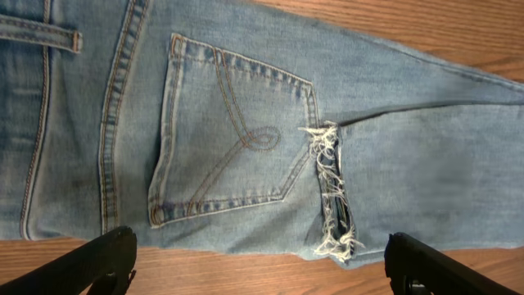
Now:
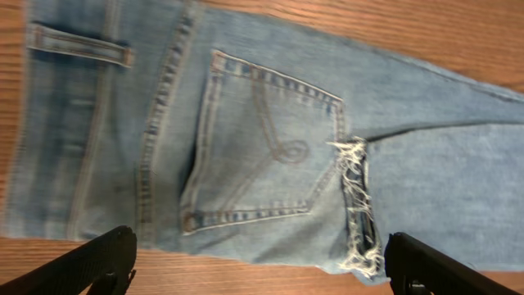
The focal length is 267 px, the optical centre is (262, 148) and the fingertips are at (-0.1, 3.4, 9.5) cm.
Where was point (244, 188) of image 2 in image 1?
[214, 177]
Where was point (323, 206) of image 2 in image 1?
[298, 193]
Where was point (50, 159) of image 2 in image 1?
out of view
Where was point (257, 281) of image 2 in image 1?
[236, 271]
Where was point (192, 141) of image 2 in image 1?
[156, 130]
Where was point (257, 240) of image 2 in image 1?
[230, 230]
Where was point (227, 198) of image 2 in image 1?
[197, 189]
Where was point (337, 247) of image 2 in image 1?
[313, 234]
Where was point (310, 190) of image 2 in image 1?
[284, 177]
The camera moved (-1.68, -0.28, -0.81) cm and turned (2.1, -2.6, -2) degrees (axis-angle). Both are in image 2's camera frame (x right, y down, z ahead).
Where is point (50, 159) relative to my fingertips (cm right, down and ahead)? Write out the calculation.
Same point in image 1: out of view, so can't triangulate
Depth by eye ~ 21.3 cm
Right of the camera ~ -17.2 cm
Down from the camera ~ 0.9 cm
From the fingertips = (right, down, depth) - fingertips = (-17.2, 0.9, 21.3) - (-0.1, 3.4, 9.5) = (-17.1, -2.5, 11.8) cm
Would the fingertips close on that exact spot? no
